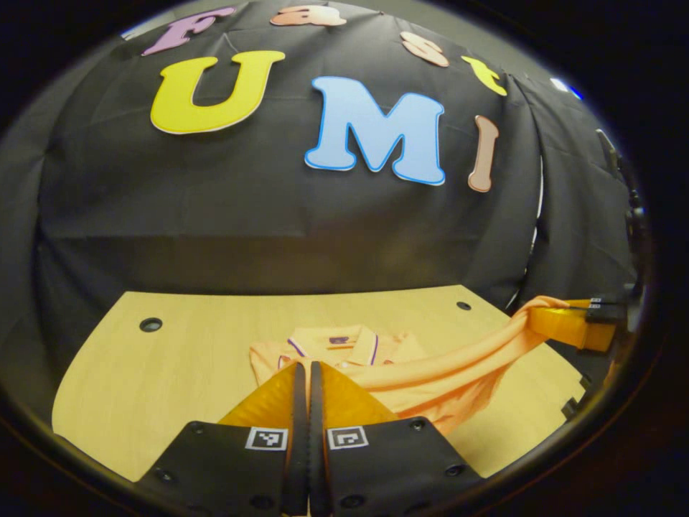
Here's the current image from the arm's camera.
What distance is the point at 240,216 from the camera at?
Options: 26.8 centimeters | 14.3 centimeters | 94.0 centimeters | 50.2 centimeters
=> 50.2 centimeters
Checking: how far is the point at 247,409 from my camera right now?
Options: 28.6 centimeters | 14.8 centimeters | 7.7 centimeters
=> 7.7 centimeters
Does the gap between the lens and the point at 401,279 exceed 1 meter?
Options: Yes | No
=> No
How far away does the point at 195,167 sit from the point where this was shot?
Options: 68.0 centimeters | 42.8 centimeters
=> 42.8 centimeters
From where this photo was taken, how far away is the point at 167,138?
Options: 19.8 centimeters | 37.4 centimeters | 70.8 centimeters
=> 37.4 centimeters
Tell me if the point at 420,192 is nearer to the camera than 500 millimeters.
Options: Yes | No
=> No
